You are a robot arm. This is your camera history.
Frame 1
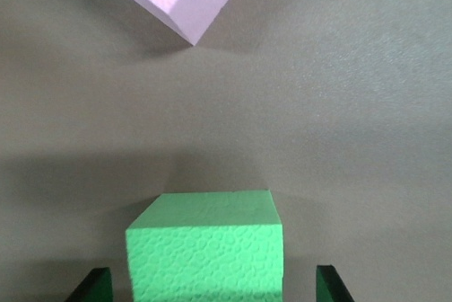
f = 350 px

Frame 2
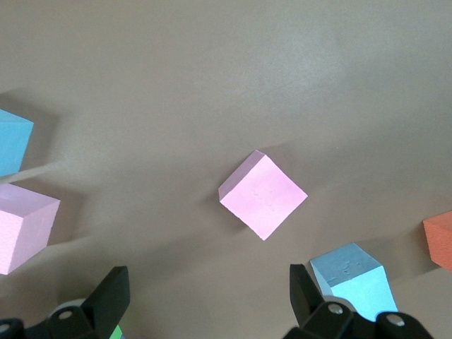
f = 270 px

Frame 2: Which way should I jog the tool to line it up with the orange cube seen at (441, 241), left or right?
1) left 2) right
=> 2)
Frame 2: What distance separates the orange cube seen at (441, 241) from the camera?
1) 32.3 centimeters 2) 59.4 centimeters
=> 1)
